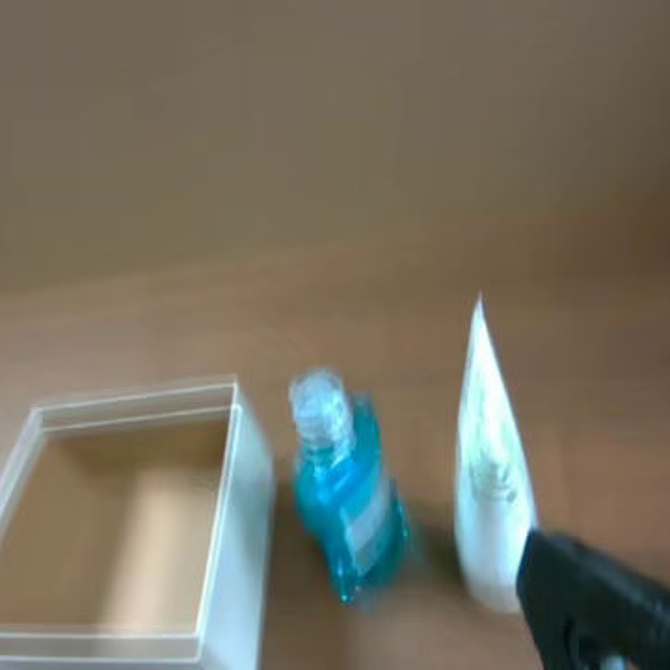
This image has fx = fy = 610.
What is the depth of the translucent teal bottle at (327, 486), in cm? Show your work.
True size: about 5.8 cm
Edges: (295, 496), (387, 470)
Apparent size = sqrt((387 - 295)^2 + (496 - 470)^2) = 96 px
Depth = focal length * true size / apparent size = 610 * 5.8 / 96 = 36.9 cm
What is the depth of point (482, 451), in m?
0.300
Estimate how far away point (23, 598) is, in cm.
44.4
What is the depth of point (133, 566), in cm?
48.9
